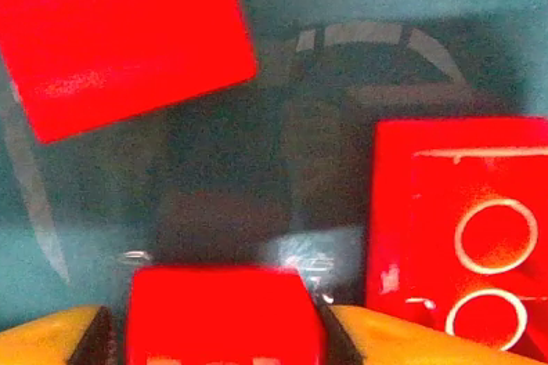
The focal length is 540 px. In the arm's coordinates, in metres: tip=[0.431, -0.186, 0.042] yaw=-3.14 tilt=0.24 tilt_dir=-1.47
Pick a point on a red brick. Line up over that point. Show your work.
Red brick: pixel (224, 357)
Where the gripper would land: (215, 330)
Gap right in the image: about 0.002 m
Gap up in the image: about 0.001 m
Image right, in the arm's axes = (cos(yaw), sin(yaw)) = (cos(-3.14), sin(-3.14)) = (-1.000, -0.002)
Image up, in the arm's axes = (-sin(yaw), cos(yaw)) = (0.002, -1.000)
Move = gap right * image right + gap up * image up = 0.002 * (-1.000, -0.002) + 0.001 * (0.002, -1.000) = (-0.002, -0.001) m
New position = tip + move = (0.431, -0.186) + (-0.002, -0.001) = (0.429, -0.187) m
Length of the move = sqrt((-0.002)^2 + (-0.001)^2) = 0.002 m
Already lined up (within 0.02 m)? 0.002 < 0.02, so yes
